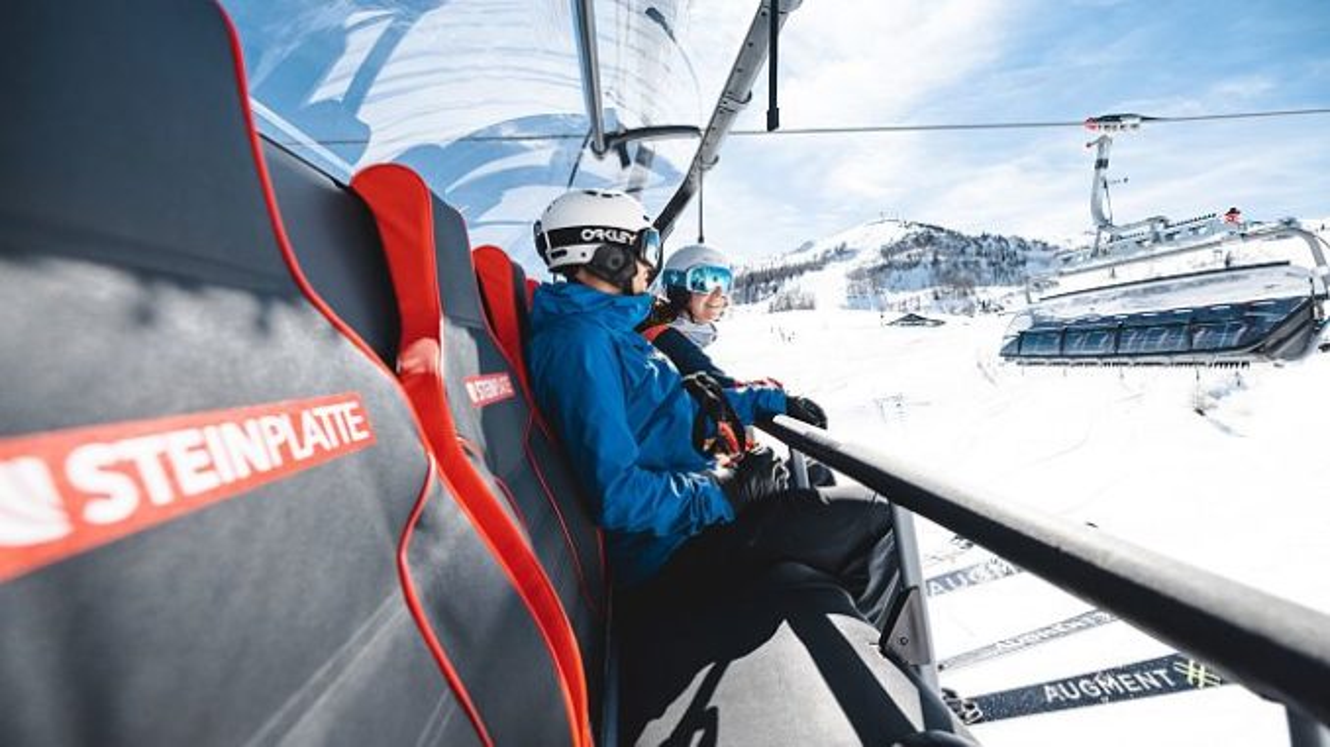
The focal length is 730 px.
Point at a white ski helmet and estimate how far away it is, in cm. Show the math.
Location: (595, 232)
Endpoints: (534, 228), (660, 234)
Span in pixels = sqrt((660 - 534)^2 + (234 - 228)^2) = 126 px
True span: about 29.1 cm
Distance from the camera = focal length * true span / span in pixels = 730 * 29.1 / 126 = 168.6 cm
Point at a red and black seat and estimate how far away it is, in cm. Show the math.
Location: (485, 404)
Endpoints: (375, 169), (595, 710)
Span in pixels = sqrt((595 - 375)^2 + (710 - 169)^2) = 584 px
True span: about 80.5 cm
Distance from the camera = focal length * true span / span in pixels = 730 * 80.5 / 584 = 100.6 cm
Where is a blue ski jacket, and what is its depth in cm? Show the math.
Location: (628, 424)
Endpoints: (562, 283), (683, 542)
Span in pixels = sqrt((683 - 562)^2 + (542 - 283)^2) = 286 px
True span: about 55.2 cm
Distance from the camera = focal length * true span / span in pixels = 730 * 55.2 / 286 = 140.9 cm
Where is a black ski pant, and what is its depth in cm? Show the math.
Location: (793, 538)
Endpoints: (630, 593), (893, 536)
Span in pixels = sqrt((893 - 630)^2 + (593 - 536)^2) = 269 px
True span: about 54.4 cm
Distance from the camera = focal length * true span / span in pixels = 730 * 54.4 / 269 = 147.6 cm
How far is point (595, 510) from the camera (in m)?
1.356
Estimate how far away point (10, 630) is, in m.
0.436
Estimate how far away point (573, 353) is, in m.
1.344
